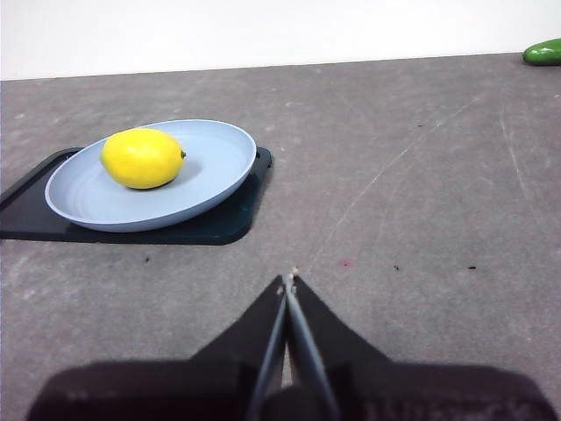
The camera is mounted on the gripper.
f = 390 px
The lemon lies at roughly 14 in from the camera.
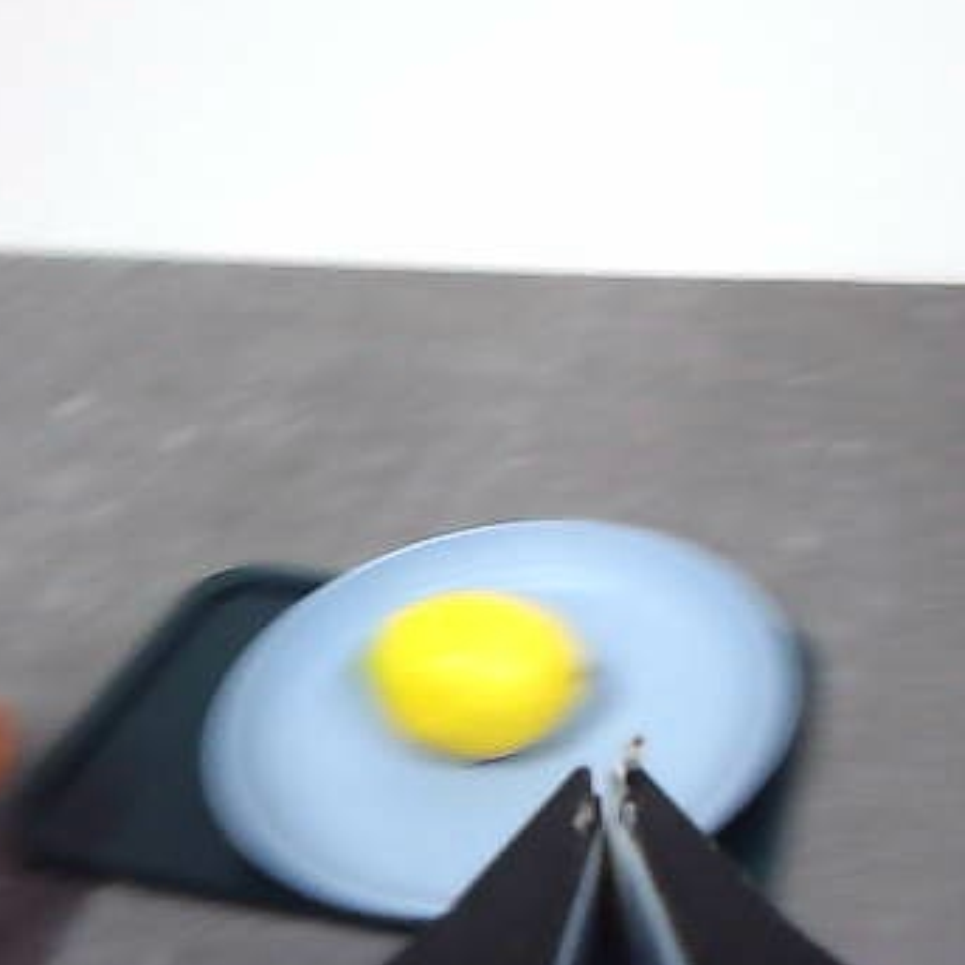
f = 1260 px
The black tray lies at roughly 18 in from the camera.
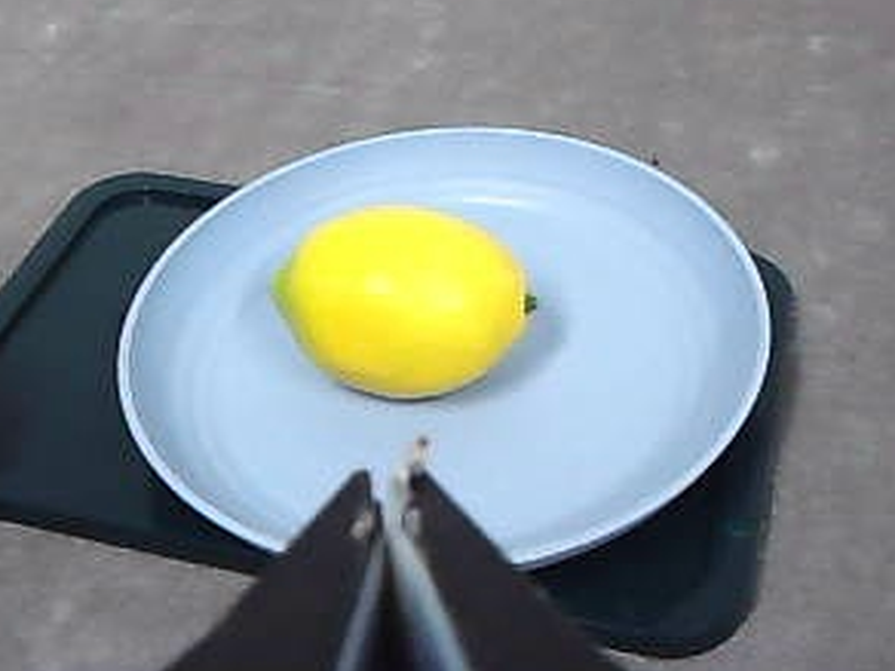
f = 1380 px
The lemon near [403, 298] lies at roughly 16 in from the camera.
